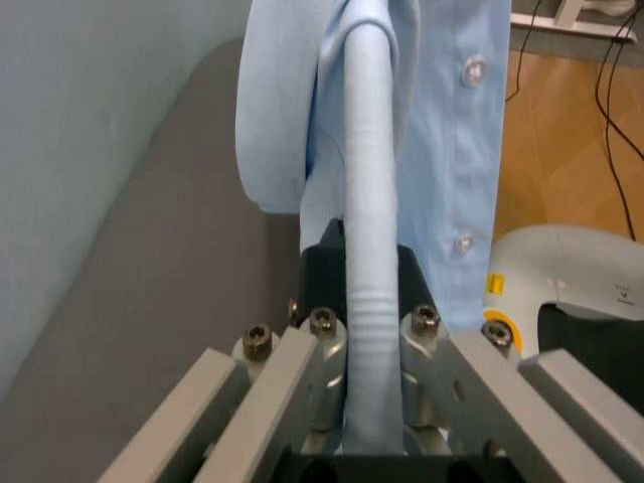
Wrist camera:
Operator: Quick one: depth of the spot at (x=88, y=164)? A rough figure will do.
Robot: About 518 mm
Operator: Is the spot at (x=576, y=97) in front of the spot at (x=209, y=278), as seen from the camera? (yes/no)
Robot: No
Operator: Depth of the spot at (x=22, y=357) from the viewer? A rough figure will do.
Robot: About 450 mm
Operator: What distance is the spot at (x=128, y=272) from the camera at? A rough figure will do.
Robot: About 502 mm
